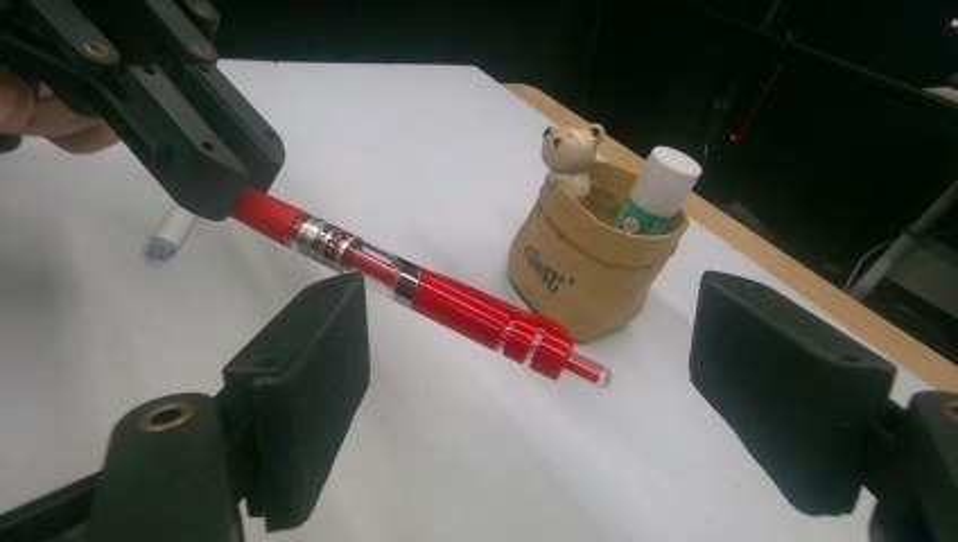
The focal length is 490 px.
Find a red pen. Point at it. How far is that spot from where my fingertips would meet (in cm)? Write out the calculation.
Where the fingertips would meet: pixel (518, 308), depth ≈ 11.2 cm
Red pen: pixel (534, 342), depth ≈ 12.6 cm
Ahead = object depth − fingertip depth = 12.6 − 11.2 = 1.4 cm
Right of the fingertips ≈ 0.5 cm
Down from the fingertips ≈ 1.0 cm
Distance = √(ahead² + right² + down²) = √(1.4² + 0.5² + 1.0²) = 1.8 cm
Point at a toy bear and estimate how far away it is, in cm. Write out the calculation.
Pixel: (570, 143)
Edge pixels: (573, 127), (573, 195)
Span in the image = 195 − 127 = 68 px
Actual span ≈ 3.3 cm
Distance = focal length × actual span / span in the image = 490 × 3.3 / 68 = 23.8 cm
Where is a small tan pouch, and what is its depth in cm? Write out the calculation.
Pixel: (586, 265)
Edge pixels: (531, 213), (648, 281)
Span in the image = √((648 − 531)² + (281 − 213)²) = 135 px
Actual span ≈ 7.2 cm
Distance = focal length × actual span / span in the image = 490 × 7.2 / 135 = 26.1 cm
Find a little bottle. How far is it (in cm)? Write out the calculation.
Pixel: (663, 186)
Edge pixels: (636, 182), (679, 206)
Span in the image = √((679 − 636)² + (206 − 182)²) = 49 px
Actual span ≈ 2.4 cm
Distance = focal length × actual span / span in the image = 490 × 2.4 / 49 = 24.0 cm
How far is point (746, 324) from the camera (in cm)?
8.4
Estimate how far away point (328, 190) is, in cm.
33.7
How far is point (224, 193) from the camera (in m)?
0.14
